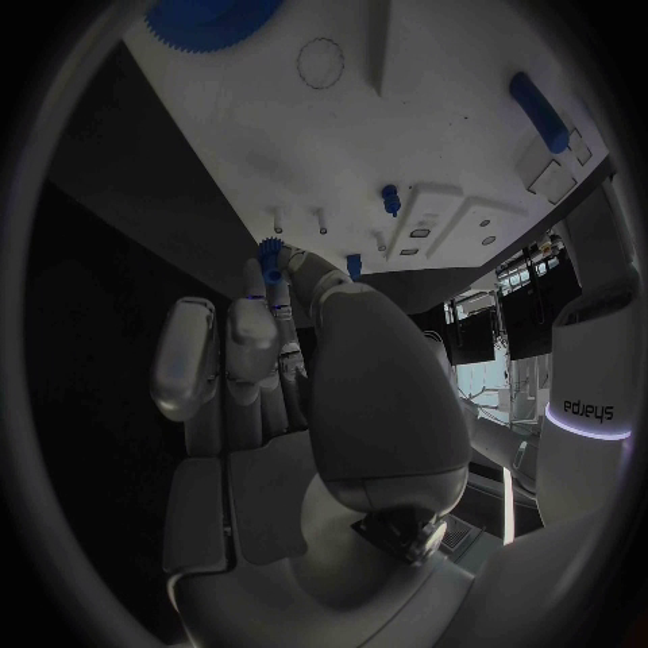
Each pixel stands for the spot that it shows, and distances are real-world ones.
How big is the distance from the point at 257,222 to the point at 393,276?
25.4cm

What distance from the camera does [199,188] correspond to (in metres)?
0.111

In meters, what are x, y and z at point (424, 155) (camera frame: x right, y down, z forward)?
(0.078, -0.100, 0.099)

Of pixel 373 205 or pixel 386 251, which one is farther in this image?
pixel 386 251

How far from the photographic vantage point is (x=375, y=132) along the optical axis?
0.290ft

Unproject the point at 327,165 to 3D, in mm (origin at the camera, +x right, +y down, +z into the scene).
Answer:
(6, -91, 111)

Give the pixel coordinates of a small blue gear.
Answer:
(270,255)

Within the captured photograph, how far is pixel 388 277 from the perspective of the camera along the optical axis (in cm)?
32.1

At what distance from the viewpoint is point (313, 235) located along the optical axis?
19.0cm

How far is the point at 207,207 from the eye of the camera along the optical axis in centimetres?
13.1

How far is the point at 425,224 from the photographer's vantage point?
16.4cm

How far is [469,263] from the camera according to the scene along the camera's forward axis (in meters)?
0.256

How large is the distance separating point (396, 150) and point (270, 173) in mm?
91

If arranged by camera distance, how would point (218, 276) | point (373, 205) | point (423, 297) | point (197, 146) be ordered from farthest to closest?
point (423, 297) > point (218, 276) > point (373, 205) > point (197, 146)

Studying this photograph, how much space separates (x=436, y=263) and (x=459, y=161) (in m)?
0.188

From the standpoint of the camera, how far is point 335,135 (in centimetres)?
9.1

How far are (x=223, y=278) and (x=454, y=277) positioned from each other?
45.8cm

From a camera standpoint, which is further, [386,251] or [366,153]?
[386,251]
